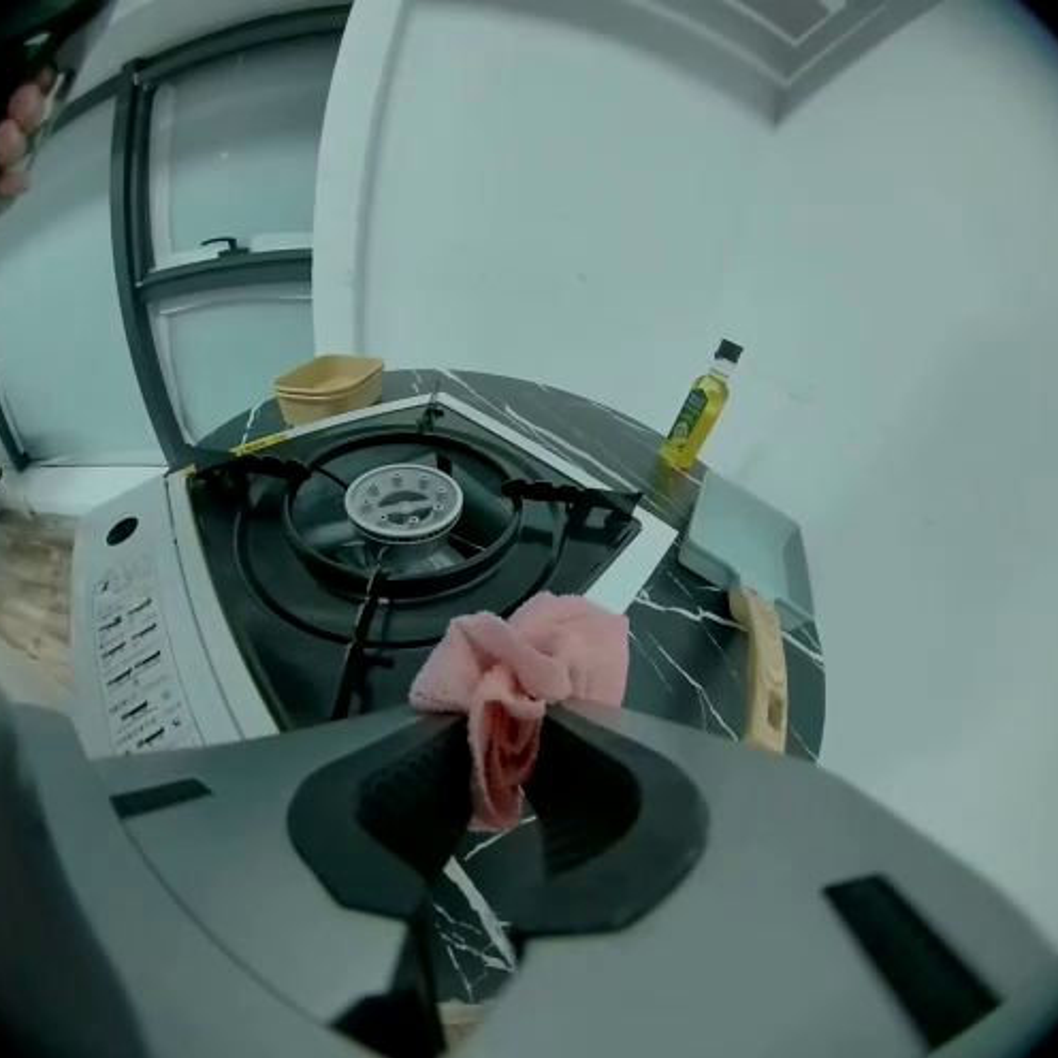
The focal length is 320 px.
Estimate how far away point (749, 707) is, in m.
0.152
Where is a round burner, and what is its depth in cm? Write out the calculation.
Pixel: (402, 502)
Edge pixels: (344, 503), (461, 503)
Span in pixels = 461 − 344 = 117 px
Actual span ≈ 6.9 cm
Depth = focal length × actual span / span in pixels = 320 × 6.9 / 117 = 18.9 cm
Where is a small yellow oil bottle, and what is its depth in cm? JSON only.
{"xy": [700, 410], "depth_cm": 43.0}
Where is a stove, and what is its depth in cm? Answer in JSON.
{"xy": [278, 589], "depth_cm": 12.4}
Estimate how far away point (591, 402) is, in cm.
64.3
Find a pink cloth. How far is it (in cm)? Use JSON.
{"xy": [491, 668], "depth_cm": 9.8}
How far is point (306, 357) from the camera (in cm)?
97.7
